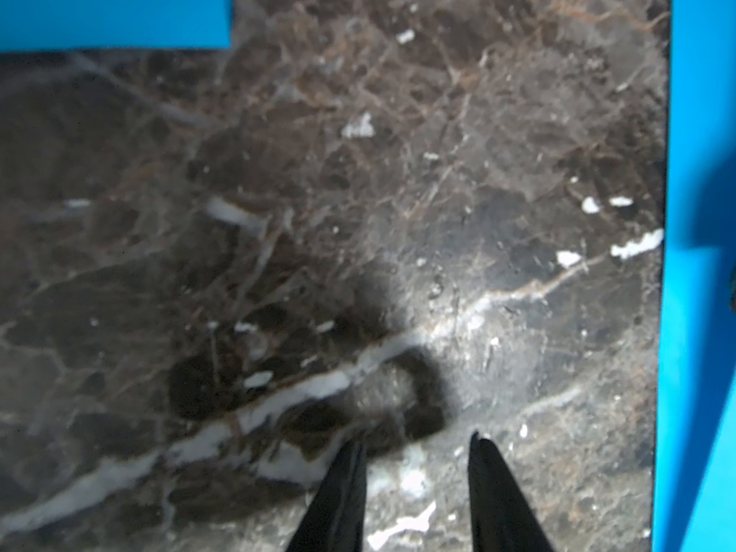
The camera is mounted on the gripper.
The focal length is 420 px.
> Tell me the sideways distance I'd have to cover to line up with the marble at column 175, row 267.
4.4 centimeters to the left, more or less.
